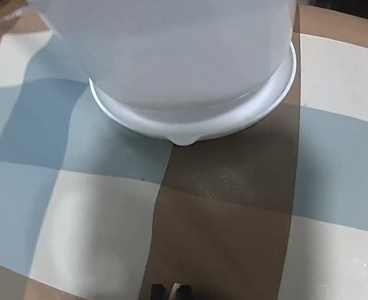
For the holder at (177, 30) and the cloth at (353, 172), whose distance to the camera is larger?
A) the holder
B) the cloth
B)
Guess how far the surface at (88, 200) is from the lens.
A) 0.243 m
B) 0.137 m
B)
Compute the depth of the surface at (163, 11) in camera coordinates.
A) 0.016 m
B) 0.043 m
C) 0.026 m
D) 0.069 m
D)
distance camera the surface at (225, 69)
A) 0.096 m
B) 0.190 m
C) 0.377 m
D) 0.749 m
A)
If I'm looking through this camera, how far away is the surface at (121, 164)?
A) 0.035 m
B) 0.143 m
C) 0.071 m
B)
